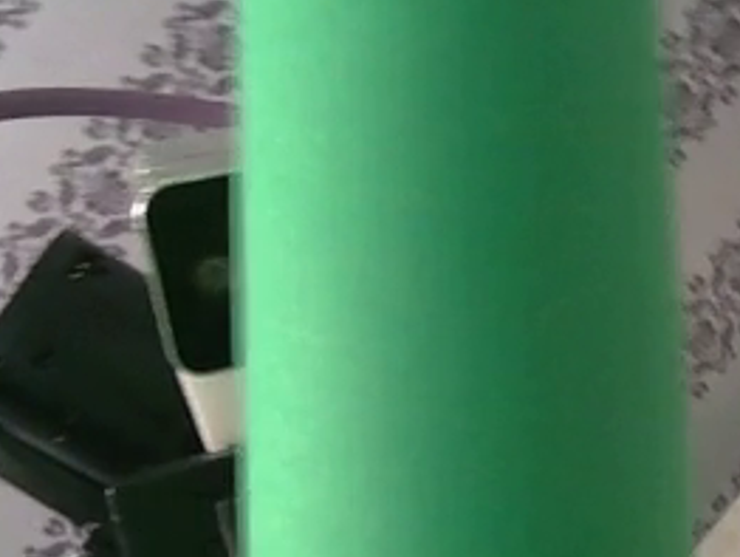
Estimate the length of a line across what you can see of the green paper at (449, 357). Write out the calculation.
Actual size ≈ 3.1 cm
Endpoints: (246, 363), (678, 351)
Size in pixels = √((678 − 246)² + (363 − 351)²) = 432 px
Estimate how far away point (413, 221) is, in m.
0.073
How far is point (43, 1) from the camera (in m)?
0.687
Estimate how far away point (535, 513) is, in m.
0.071
